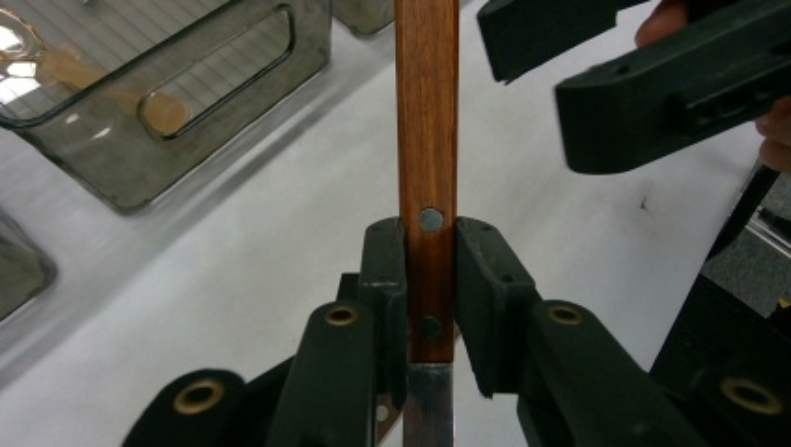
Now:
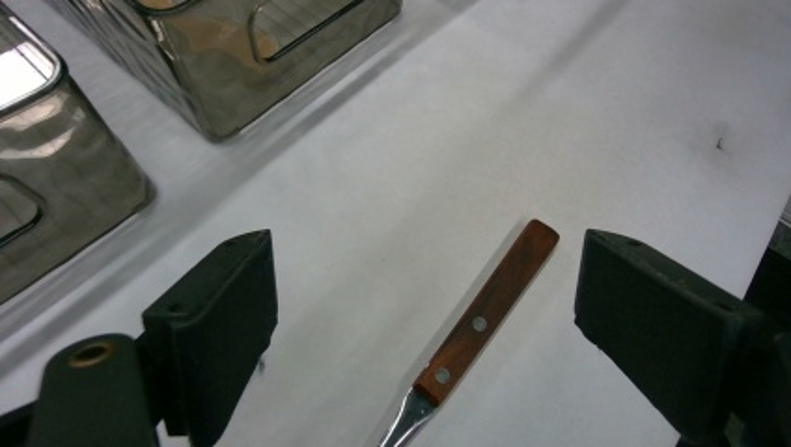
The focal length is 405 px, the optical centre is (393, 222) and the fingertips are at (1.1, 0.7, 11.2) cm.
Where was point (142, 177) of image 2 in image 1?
[36, 265]
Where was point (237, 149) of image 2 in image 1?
[148, 222]
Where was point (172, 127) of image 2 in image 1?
[78, 198]
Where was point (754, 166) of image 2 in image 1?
[675, 226]
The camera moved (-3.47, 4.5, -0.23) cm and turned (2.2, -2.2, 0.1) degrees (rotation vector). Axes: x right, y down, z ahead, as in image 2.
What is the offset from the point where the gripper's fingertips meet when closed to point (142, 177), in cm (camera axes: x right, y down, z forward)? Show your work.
Match in image 1: (36, 265)
Lens distortion: small
Without the rotation = (36, 265) rotated by (-2.2, 2.2, -0.1) degrees = (61, 280)
Parallax in y = 280 - 177 = 103 px
Pixels from centre = 280 - 222 = 58 px
Depth = (focal length × move down - pixels from centre × move ahead) / parallax = (405 × 4.5 - 58 × (-0.23)) / 103 = (1822.5 - (-13.34)) / 103 = 1835.84 / 103 = 17.8 cm
Right of the camera = (x - centre x) × depth / focal length = (142 - 393) × 17.8 / 405 = -11.0 cm
Down from the camera = (y - centre y) × depth / focal length = (177 - 222) × 17.8 / 405 = -2.0 cm
From the fingertips = (right, down, depth) - fingertips = (-11.0, -2.0, 17.8) - (1.1, 0.7, 11.2) = (-12.1, -2.7, 6.6) cm
If I closed now, would that point be between the fingertips? no
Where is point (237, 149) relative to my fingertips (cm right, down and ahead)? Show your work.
Match in image 1: (148, 222)
Lens distortion: small
Without the rotation = (148, 222) rotated by (-2.2, 2.2, -0.1) degrees = (169, 238)
Parallax in y = 238 - 149 = 89 px
Pixels from centre = 238 - 222 = 16 px
Depth = (focal length × move down - pixels from centre × move ahead) / parallax = (405 × 4.5 - 16 × (-0.23)) / 89 = (1822.5 - (-3.68)) / 89 = 1826.18 / 89 = 20.5 cm
Right of the camera = (x - centre x) × depth / focal length = (237 - 393) × 20.5 / 405 = -7.9 cm
Down from the camera = (y - centre y) × depth / focal length = (149 - 222) × 20.5 / 405 = -3.7 cm
From the fingertips = (right, down, depth) - fingertips = (-7.9, -3.7, 20.5) - (1.1, 0.7, 11.2) = (-9.0, -4.4, 9.3) cm
If I closed now, would that point be between the fingertips? no
